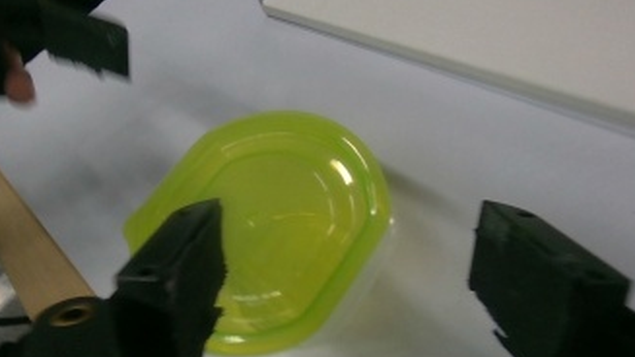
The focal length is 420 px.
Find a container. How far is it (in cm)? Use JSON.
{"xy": [268, 227], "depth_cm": 16.6}
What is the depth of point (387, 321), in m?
0.191
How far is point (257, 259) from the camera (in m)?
0.161
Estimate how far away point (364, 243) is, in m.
0.143
